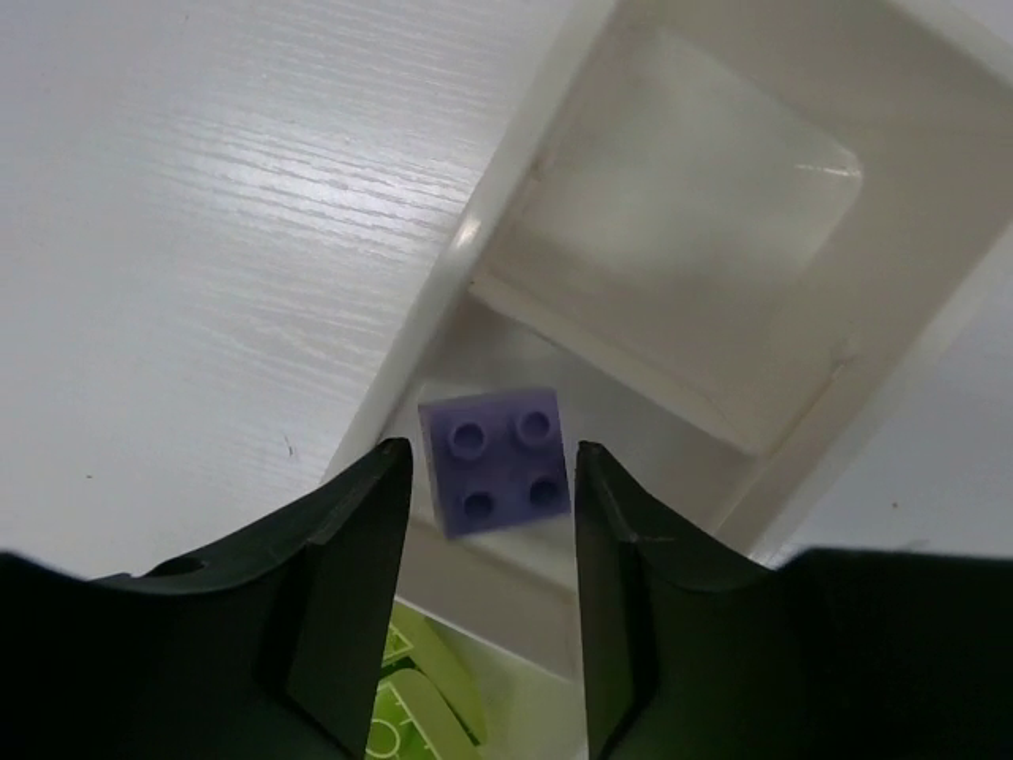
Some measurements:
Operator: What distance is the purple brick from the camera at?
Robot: 149 mm
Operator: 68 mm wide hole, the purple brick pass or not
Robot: yes
